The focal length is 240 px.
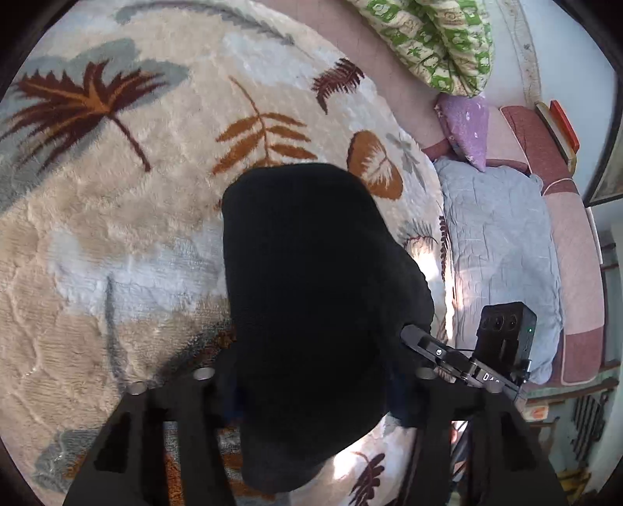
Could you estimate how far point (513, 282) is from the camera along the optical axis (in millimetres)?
473

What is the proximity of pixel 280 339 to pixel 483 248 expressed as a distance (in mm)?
625

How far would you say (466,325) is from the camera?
1.578ft

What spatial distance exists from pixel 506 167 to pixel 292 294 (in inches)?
34.48

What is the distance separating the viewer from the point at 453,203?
57.3 centimetres

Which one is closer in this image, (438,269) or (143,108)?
(143,108)

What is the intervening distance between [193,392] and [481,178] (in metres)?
0.808

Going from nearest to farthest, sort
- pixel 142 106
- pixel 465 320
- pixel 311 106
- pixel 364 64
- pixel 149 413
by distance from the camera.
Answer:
pixel 149 413, pixel 142 106, pixel 311 106, pixel 364 64, pixel 465 320

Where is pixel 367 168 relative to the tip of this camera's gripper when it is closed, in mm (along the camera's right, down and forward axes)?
(56, -137, 103)

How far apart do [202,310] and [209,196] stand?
5.7 cm

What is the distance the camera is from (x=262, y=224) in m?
0.122

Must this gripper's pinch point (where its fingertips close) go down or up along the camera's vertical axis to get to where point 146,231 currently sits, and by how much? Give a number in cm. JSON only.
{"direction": "up", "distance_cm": 4.9}

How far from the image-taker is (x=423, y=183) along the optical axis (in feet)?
1.265

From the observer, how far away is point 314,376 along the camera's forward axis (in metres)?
0.118

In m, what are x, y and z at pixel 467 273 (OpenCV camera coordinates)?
(0.392, 0.020, 0.526)

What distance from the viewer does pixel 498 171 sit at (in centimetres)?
57.0

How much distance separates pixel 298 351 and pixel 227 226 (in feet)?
0.238

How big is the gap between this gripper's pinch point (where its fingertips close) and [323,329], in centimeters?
0.7

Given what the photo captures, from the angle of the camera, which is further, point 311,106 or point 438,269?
point 438,269

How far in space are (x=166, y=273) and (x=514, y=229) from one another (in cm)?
77.8

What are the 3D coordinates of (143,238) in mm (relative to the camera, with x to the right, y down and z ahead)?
(-71, -11, 82)

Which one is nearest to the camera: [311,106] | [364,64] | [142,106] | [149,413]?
[149,413]

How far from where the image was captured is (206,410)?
0.063m

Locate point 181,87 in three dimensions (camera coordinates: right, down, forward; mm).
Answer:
(-78, -105, 96)

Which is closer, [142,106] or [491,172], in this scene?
[142,106]

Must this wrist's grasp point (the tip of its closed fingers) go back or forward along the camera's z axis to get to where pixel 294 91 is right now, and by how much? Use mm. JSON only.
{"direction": "forward", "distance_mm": 38}

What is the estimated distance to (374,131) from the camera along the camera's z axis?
0.892ft
